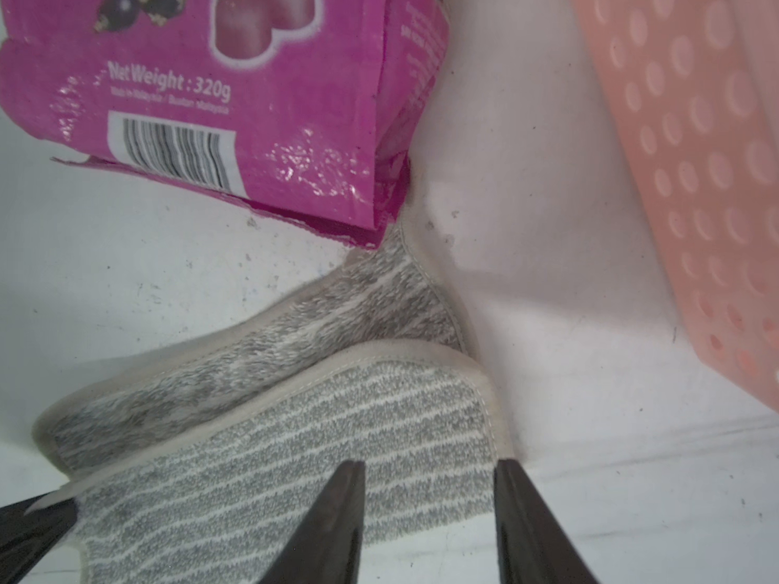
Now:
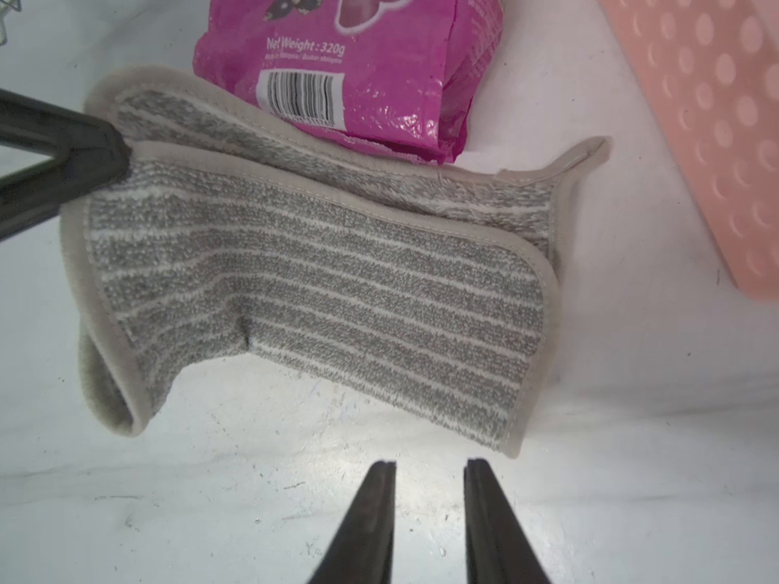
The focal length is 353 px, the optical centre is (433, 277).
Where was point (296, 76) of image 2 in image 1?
[164, 130]
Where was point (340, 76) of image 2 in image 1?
[229, 135]
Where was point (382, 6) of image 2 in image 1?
[277, 34]
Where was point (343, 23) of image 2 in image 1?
[222, 49]
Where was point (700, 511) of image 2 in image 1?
[639, 541]
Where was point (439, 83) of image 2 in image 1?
[370, 154]
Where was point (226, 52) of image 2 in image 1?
[47, 81]
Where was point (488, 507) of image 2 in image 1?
on the gripper
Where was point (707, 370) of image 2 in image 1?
[656, 424]
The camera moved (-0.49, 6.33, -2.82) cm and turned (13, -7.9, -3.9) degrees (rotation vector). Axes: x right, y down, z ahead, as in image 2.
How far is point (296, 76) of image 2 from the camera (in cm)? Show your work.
Match in image 1: (164, 130)
Lens distortion: small, but non-square pixels can throw off triangulation
Estimated depth ≈ 16.0 cm
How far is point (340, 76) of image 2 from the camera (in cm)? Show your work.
Match in image 1: (229, 135)
Lens distortion: small, but non-square pixels can throw off triangulation
Estimated depth ≈ 15.4 cm
